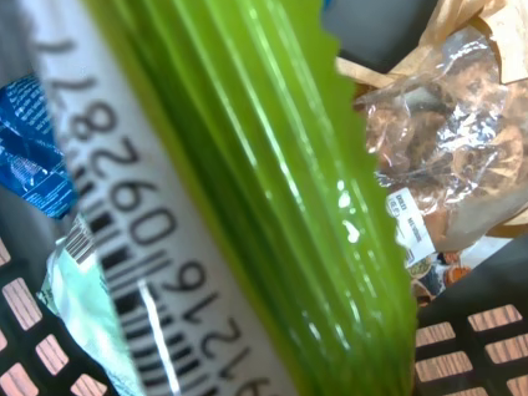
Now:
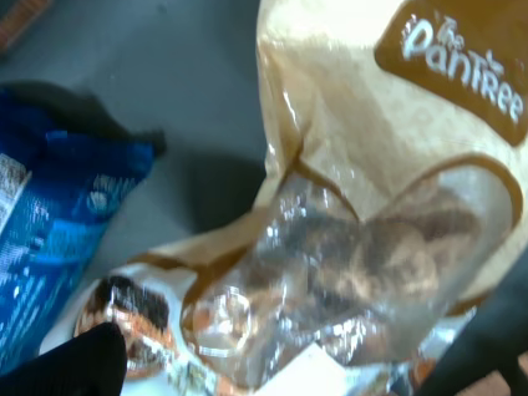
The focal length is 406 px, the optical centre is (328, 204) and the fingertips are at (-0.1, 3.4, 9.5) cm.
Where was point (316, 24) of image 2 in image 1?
out of view
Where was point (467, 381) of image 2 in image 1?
[480, 309]
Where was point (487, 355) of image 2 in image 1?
[501, 293]
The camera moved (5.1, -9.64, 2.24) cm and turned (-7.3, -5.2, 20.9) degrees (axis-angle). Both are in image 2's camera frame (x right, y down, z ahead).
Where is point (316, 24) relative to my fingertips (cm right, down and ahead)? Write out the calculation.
Same point in image 1: out of view, so can't triangulate
Depth: about 14.7 cm
Right of the camera = (x - centre x) * depth / focal length = (316 - 328) * 14.7 / 406 = -0.4 cm
Down from the camera = (y - centre y) * depth / focal length = (24 - 204) * 14.7 / 406 = -6.5 cm
From the fingertips = (right, down, depth) - fingertips = (-0.4, -6.5, 14.7) - (-0.1, 3.4, 9.5) = (-0.3, -9.9, 5.2) cm
If I closed now, would that point be between the fingertips? no
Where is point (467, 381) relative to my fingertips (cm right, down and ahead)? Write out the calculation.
Same point in image 1: (480, 309)
Lens distortion: small
Without the rotation = (480, 309) rotated by (7.3, 5.2, -20.9) degrees = (539, 191)
Shift in y = 191 - 381 = -190 px
Pixels from centre = 191 - 204 = -13 px
Depth = (focal length * move down - pixels from centre * move ahead) / shift = (406 * (-9.64) - (-13) * 2.24) / (-190) = (-3913.84 - (-29.12)) / (-190) = -3884.72 / (-190) = 20.4 cm
Right of the camera: about 7.1 cm
Down from the camera: about 9.0 cm
From the fingertips = (right, down, depth) - fingertips = (7.1, 9.0, 20.4) - (-0.1, 3.4, 9.5) = (7.2, 5.6, 10.9) cm
If I closed now, would that point be between the fingertips? no
